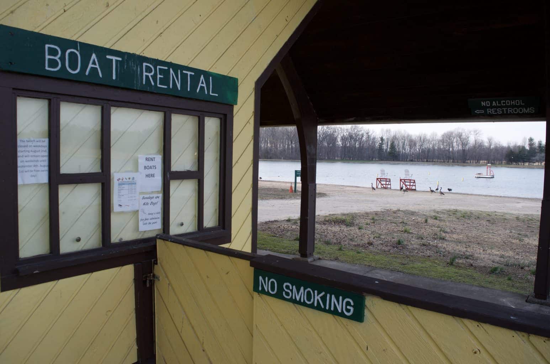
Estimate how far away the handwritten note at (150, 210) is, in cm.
342.0
